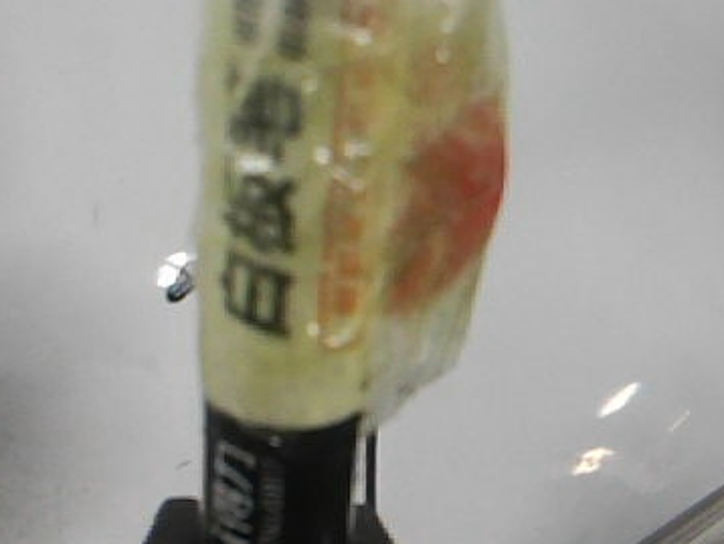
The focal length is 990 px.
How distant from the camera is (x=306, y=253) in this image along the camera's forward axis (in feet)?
0.244

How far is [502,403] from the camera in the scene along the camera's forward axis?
9.49 inches

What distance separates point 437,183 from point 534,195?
0.502 ft

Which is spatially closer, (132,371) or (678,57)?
(132,371)

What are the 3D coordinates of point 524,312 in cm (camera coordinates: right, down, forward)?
(3.9, 1.0, 24.2)

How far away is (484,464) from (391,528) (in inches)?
1.26

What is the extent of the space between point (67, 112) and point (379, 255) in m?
0.092

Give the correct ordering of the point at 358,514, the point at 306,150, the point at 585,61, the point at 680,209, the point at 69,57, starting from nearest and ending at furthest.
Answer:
the point at 306,150, the point at 358,514, the point at 69,57, the point at 585,61, the point at 680,209

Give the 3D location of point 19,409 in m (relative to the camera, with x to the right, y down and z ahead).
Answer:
(-0.054, 0.022, 0.153)

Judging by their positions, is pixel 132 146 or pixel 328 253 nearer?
pixel 328 253

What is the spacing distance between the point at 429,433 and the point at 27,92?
11.8 centimetres

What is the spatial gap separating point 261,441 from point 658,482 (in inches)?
9.45

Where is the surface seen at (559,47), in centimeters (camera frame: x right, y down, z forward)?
(4.5, -5.2, 24.0)

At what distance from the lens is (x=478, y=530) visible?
0.240m

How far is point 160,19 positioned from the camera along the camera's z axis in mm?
164

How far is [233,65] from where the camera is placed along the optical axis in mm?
73

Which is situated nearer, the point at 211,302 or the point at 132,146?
the point at 211,302

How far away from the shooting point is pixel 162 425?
0.563ft

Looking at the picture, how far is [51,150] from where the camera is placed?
0.501 ft

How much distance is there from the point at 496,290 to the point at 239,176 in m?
0.167

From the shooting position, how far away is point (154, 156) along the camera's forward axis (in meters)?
0.165

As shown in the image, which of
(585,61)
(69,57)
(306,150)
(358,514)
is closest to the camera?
(306,150)

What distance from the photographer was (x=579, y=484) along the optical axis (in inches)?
10.54
